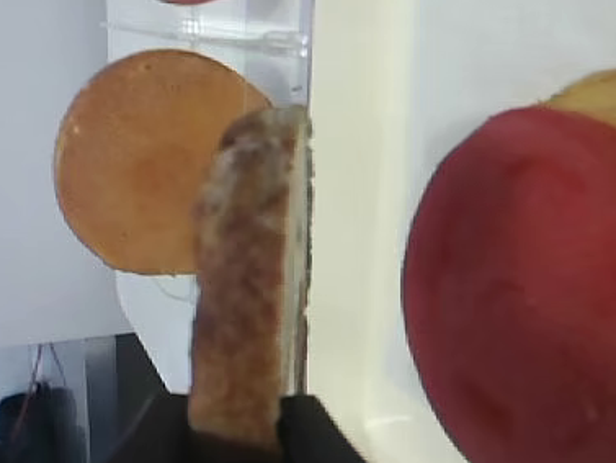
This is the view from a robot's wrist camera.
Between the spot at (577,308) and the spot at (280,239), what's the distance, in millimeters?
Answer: 76mm
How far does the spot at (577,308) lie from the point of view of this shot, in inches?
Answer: 6.2in
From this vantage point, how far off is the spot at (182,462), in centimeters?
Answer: 9.8cm
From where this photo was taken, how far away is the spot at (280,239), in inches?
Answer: 4.2in
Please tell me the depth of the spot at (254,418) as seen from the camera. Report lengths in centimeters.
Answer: 10.4cm
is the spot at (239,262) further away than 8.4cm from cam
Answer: Yes
